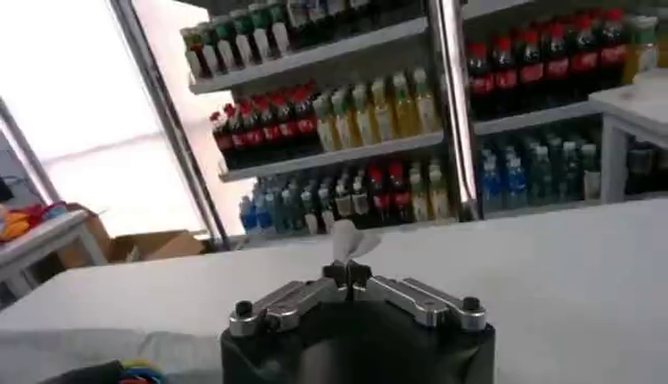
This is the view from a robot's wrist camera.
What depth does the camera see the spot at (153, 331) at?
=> 44 cm.
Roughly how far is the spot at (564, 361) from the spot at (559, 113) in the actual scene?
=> 98 cm.
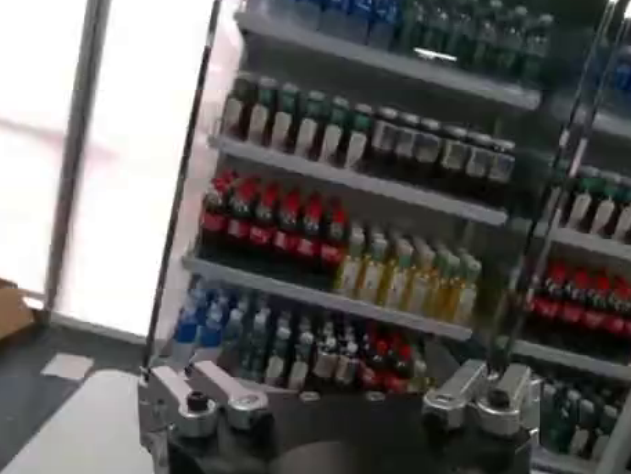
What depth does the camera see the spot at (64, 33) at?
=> 179 cm.
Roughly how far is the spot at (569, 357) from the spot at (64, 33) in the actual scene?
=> 216 cm.
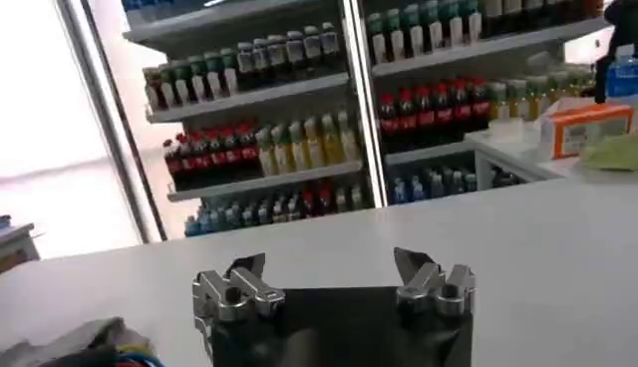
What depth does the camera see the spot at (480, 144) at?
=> 102 cm.
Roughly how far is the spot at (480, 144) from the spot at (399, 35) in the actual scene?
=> 55 cm.
